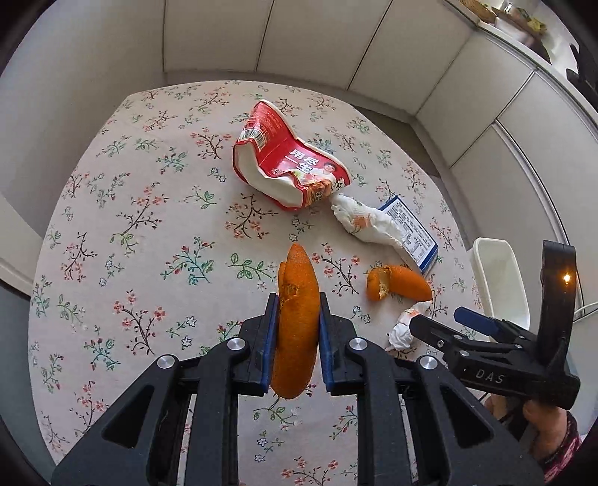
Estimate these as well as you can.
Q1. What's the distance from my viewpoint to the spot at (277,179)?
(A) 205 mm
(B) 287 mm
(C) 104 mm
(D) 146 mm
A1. A

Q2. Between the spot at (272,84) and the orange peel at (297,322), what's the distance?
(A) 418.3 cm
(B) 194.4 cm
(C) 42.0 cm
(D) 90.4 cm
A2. C

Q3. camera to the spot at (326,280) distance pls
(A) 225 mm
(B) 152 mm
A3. A

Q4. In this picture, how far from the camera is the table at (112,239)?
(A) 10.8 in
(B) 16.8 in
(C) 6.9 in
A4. C

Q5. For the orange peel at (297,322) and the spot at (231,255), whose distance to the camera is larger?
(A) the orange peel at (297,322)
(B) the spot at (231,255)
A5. B

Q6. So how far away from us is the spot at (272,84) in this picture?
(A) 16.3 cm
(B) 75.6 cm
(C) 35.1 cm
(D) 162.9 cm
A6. C

